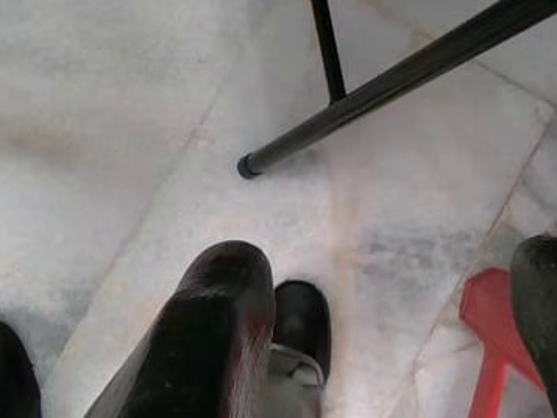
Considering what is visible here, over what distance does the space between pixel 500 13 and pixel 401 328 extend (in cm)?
38.4

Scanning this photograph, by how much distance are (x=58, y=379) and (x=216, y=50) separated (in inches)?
14.94

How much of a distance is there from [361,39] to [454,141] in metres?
0.145

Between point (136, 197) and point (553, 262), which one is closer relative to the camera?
point (553, 262)

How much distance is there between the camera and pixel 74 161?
677mm

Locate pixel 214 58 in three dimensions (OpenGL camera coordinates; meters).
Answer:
(-0.066, 0.158, -0.670)

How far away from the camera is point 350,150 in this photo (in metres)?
0.653

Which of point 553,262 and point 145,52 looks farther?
point 145,52

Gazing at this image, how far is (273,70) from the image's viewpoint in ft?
2.177

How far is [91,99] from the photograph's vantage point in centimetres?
67.9

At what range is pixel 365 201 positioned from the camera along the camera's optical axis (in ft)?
2.129

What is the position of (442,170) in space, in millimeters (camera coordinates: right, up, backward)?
(171, 40, -645)

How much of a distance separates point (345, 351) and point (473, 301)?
140 millimetres

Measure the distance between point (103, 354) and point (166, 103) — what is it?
26.9cm

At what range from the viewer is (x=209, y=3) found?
0.674m

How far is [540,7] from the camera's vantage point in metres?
0.310

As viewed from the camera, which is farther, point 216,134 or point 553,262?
point 216,134

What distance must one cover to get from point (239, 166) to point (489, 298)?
27.9 cm

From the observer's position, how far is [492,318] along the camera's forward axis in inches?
21.07

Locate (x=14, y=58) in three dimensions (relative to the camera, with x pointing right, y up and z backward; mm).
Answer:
(-277, 159, -690)

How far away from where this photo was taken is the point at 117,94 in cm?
67.7
